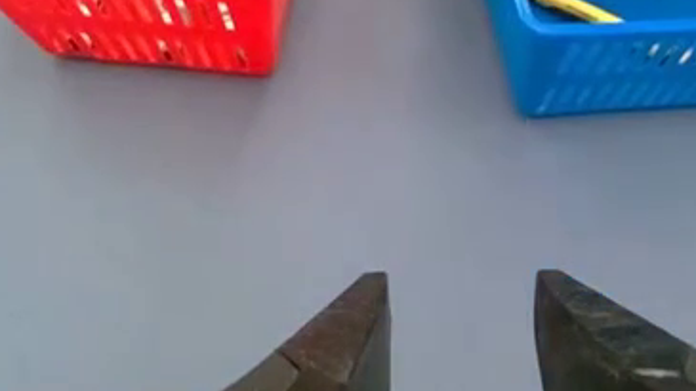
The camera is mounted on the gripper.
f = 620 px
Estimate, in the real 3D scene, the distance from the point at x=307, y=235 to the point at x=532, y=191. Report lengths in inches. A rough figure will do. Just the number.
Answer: 3
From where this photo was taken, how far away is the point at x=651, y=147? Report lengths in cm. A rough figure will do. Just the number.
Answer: 22
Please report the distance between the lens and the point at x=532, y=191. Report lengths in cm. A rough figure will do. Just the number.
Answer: 22
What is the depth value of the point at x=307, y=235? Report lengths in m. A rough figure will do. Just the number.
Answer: 0.21
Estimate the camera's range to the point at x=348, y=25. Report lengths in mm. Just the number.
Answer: 261
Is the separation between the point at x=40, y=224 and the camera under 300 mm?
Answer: yes
